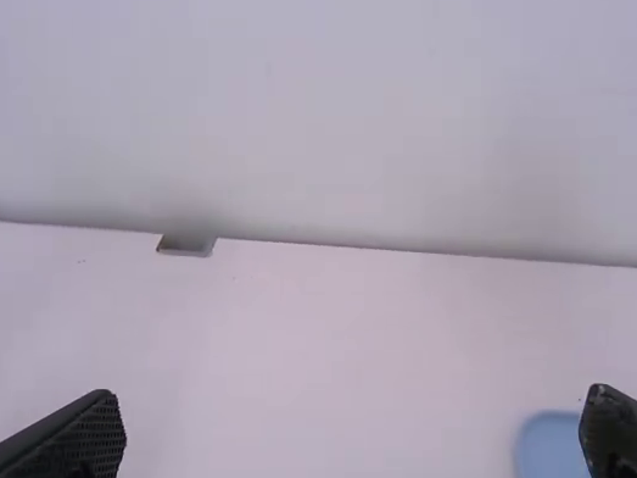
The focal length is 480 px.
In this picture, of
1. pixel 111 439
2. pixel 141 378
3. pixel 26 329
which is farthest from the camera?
pixel 26 329

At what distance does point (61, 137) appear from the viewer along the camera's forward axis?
1.732ft

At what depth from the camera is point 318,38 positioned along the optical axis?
0.40 meters

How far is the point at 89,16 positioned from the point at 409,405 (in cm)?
43.7

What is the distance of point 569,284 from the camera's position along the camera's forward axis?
49.0cm

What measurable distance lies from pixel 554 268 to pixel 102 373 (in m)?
0.47

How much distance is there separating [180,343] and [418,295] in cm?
24.1

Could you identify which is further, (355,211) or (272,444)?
(355,211)

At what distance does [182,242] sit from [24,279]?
0.17m

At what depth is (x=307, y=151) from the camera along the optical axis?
48.6cm

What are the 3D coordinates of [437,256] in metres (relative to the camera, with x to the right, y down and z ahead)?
(0.134, 0.020, 0.530)

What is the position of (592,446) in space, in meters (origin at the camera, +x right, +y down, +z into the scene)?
(0.052, 0.040, 0.087)

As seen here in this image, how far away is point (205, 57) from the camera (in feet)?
1.42

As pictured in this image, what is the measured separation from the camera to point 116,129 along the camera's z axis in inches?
20.00

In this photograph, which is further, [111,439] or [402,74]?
[402,74]

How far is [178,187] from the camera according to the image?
0.55 m

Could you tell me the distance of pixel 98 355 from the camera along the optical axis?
1.526ft

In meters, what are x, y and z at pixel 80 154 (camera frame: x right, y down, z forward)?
(-0.261, -0.094, 0.541)

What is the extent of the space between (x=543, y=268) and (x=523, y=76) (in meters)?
0.22

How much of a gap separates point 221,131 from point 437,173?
22.3 centimetres

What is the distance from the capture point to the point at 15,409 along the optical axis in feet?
1.41

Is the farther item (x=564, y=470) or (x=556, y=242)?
(x=556, y=242)

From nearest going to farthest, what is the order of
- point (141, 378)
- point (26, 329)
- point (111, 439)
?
point (111, 439), point (141, 378), point (26, 329)
